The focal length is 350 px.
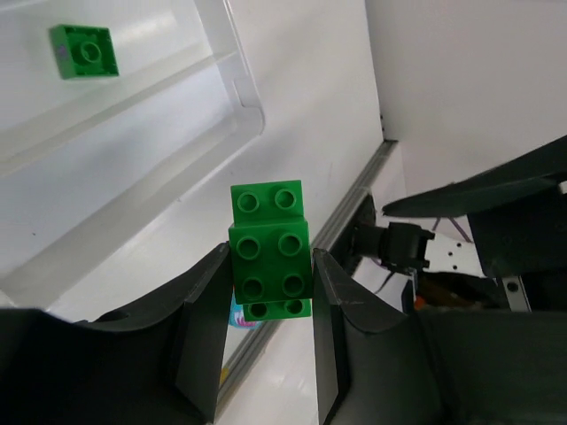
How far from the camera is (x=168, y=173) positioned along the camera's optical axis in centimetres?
32.4

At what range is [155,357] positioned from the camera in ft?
0.198

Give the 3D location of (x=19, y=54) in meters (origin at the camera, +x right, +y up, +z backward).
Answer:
(-0.169, 0.103, -0.220)

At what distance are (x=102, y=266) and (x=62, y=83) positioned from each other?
0.465 feet

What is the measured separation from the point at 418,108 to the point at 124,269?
674mm

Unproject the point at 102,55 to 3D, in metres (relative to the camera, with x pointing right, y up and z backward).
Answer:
(-0.127, 0.112, -0.241)

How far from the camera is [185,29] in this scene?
316 millimetres

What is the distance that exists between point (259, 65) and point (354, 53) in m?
0.264

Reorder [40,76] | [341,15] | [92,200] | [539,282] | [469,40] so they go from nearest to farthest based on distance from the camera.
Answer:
1. [539,282]
2. [40,76]
3. [92,200]
4. [341,15]
5. [469,40]

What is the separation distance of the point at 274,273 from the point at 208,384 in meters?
0.052

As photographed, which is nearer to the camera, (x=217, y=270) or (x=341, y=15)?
(x=217, y=270)

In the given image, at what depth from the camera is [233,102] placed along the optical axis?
1.222 ft

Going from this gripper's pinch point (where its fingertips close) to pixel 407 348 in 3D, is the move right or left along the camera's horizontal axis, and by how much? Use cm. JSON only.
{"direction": "right", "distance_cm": 2.0}

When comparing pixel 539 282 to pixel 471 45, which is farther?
pixel 471 45

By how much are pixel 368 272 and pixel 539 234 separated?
1.985 feet

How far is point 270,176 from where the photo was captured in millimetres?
453

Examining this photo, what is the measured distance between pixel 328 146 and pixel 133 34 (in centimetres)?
34.7

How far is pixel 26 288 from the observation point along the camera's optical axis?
240 mm

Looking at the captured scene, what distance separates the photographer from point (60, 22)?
236 millimetres

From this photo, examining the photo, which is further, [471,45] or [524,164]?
[471,45]

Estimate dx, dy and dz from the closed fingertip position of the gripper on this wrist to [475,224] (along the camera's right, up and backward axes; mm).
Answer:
(122, 11, -59)

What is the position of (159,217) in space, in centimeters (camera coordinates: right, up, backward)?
(-11.1, -0.1, -30.9)

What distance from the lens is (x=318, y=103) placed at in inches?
20.55

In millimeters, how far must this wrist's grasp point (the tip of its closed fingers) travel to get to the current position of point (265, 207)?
21

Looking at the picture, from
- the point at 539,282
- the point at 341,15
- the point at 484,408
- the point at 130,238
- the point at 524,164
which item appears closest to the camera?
the point at 484,408

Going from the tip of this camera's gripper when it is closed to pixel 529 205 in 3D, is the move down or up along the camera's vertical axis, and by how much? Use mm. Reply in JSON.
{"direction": "up", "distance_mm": 22}

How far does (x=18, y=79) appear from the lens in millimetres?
221
